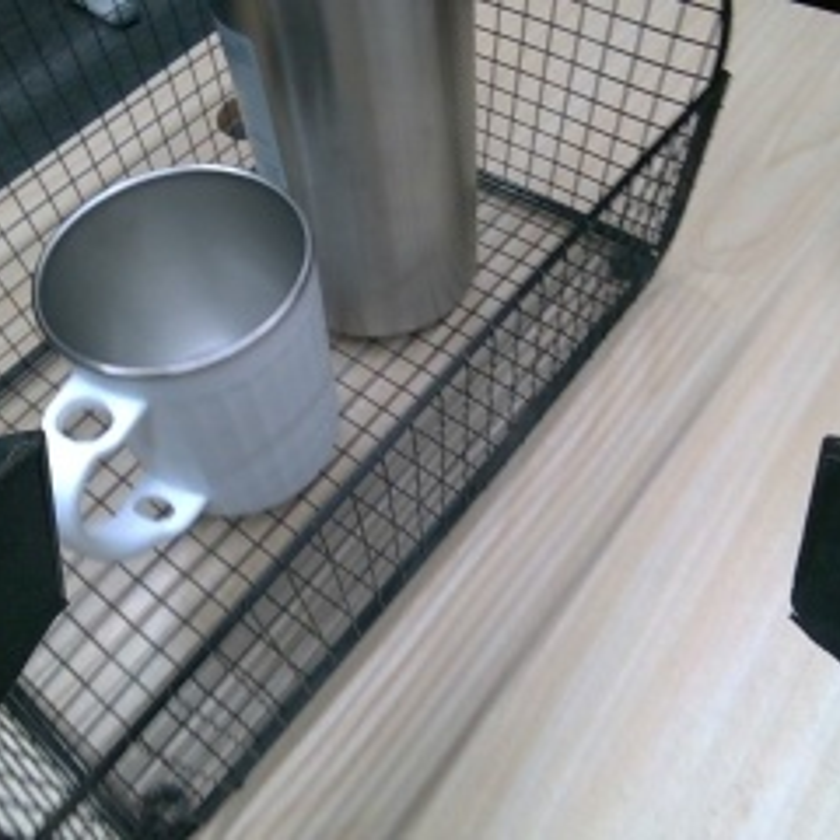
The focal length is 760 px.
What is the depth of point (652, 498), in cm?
29.5
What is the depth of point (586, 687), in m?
0.26
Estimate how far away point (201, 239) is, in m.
0.28
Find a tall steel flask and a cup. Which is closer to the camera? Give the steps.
Tall steel flask: pixel (355, 68), depth ≈ 23.2 cm
Cup: pixel (173, 285), depth ≈ 28.2 cm
Compare the depths: 23.2 < 28.2
Closer: tall steel flask
